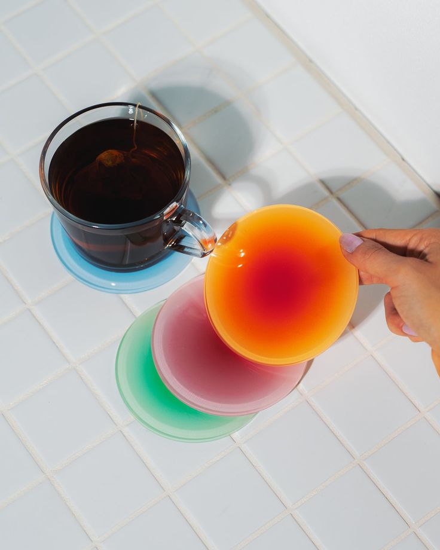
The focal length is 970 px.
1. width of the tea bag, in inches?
1.8
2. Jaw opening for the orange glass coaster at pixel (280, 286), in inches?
3.9
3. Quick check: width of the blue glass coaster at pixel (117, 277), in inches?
3.3
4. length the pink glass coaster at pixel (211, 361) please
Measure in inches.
3.7
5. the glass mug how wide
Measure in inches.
4.0
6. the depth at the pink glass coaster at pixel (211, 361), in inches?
24.7
